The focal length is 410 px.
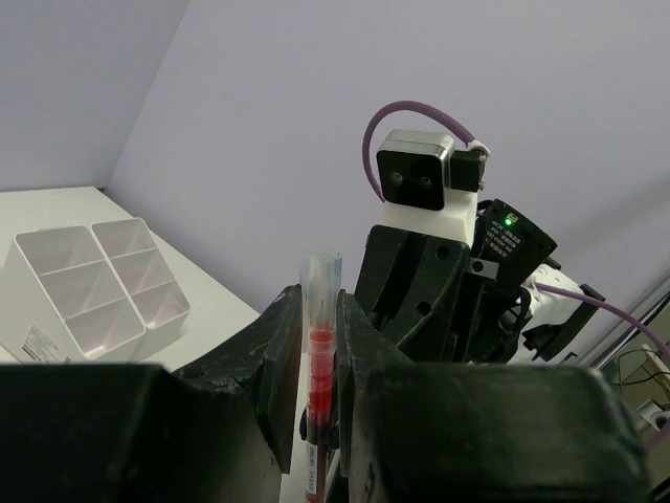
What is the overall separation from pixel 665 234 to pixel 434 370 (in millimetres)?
830

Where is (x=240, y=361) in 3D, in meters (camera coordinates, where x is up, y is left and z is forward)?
(-0.021, 0.019, 0.083)

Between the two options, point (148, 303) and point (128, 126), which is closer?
point (148, 303)

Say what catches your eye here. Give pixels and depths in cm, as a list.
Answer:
- pen (319,367): 15.6 cm

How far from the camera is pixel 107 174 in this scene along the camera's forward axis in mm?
896

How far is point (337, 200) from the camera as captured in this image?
79.5 centimetres

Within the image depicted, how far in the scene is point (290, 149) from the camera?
79.7 centimetres

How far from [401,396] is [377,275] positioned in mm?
198

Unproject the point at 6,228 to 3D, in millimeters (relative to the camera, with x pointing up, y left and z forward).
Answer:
(41, 509, 630)

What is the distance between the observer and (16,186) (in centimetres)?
71.4

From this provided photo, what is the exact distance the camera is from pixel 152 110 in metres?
0.85

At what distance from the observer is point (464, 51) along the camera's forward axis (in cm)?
68.5

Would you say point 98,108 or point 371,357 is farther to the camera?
point 98,108

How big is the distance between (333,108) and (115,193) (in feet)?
1.74

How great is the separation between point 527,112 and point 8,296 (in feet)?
2.54

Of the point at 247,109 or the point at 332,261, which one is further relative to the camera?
the point at 247,109

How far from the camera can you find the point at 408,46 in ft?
2.31

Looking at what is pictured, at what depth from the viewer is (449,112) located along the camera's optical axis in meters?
0.71
